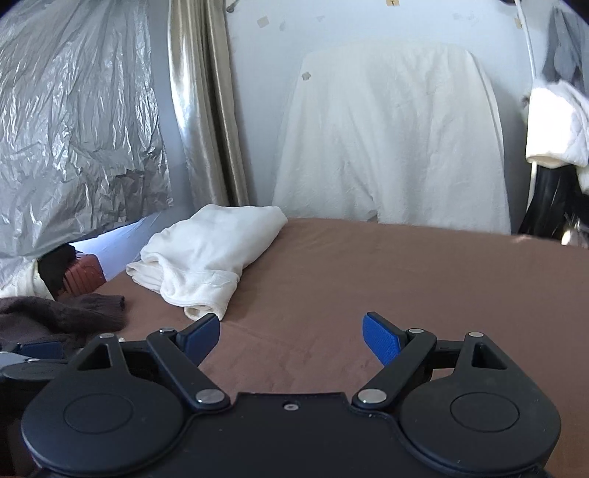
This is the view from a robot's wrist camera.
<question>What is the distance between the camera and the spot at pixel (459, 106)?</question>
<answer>~65.3 cm</answer>
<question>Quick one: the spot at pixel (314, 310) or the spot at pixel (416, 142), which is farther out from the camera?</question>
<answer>The spot at pixel (416, 142)</answer>
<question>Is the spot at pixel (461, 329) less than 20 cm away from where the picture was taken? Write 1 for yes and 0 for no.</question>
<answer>0</answer>
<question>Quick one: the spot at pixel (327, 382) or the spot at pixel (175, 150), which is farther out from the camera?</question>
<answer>The spot at pixel (175, 150)</answer>
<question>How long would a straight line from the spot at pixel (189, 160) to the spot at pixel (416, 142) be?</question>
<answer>~90.6 cm</answer>
